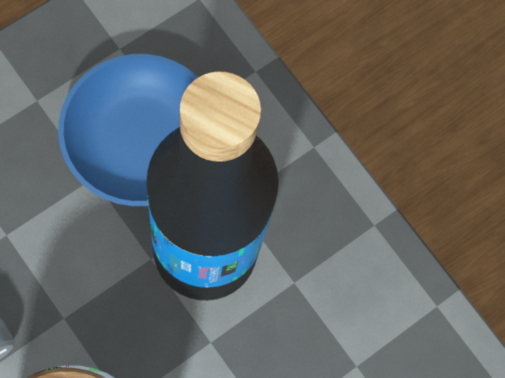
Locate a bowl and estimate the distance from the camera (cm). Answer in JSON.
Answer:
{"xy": [121, 123], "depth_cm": 63.7}

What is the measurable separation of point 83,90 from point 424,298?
0.23 m

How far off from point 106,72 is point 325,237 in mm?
160

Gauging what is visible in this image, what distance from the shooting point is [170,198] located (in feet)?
1.54

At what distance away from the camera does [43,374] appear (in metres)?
0.49

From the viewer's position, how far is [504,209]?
60.39 inches

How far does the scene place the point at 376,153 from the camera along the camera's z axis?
1545mm

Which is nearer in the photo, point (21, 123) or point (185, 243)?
point (185, 243)

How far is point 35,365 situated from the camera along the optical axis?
59.8cm

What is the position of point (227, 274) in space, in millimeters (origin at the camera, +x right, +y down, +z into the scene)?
(-13, 44, 553)

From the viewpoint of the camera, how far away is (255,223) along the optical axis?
481 millimetres

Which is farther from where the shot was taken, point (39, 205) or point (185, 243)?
point (39, 205)

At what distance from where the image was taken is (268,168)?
0.48 m

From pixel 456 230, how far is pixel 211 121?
1.16 metres

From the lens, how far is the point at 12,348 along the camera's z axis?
1.927 ft

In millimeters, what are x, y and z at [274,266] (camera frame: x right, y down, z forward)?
(13, 45, 623)

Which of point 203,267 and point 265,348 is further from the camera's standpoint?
point 265,348

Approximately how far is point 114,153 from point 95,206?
3.3 centimetres
